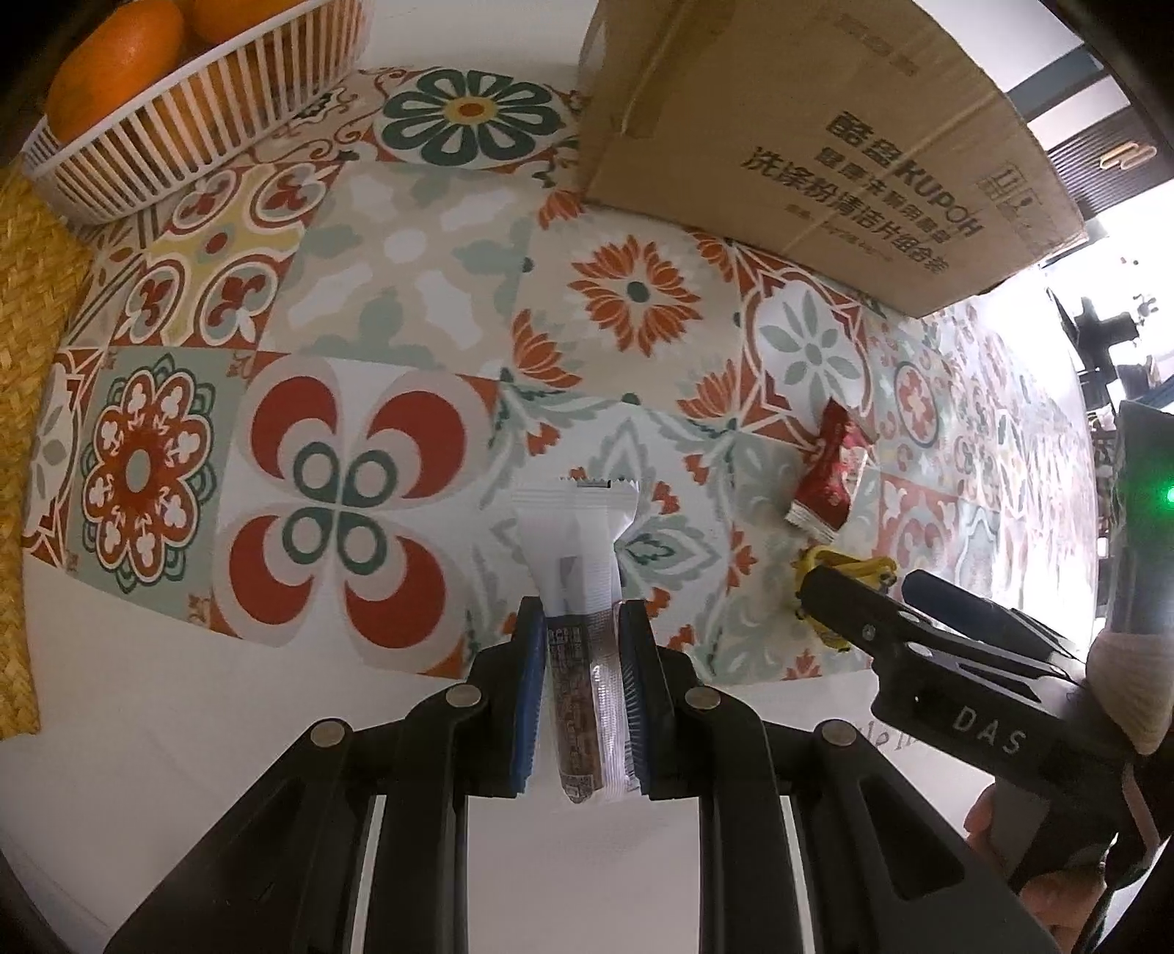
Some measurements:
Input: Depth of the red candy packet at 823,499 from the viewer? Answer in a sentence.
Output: Along the camera's viewing axis, the red candy packet at 823,499 is 161 millimetres out.
